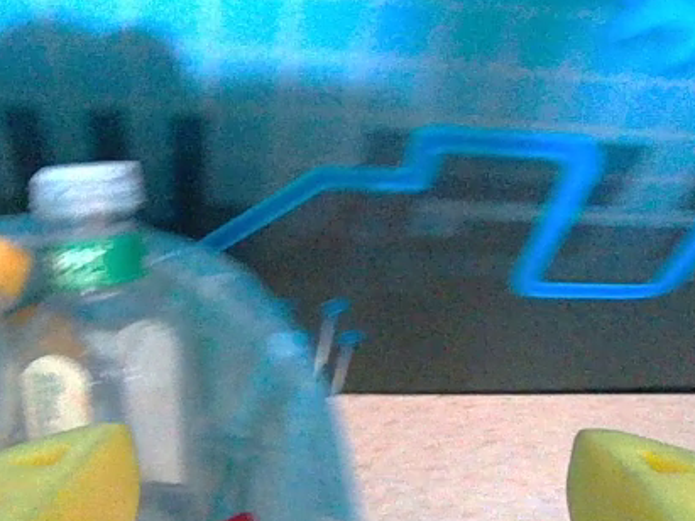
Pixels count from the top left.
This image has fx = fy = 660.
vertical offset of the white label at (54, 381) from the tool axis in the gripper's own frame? Down 10.0 cm.
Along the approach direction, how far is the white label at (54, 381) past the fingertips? 13.1 cm.
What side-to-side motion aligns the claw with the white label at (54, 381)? Left 11.6 cm.
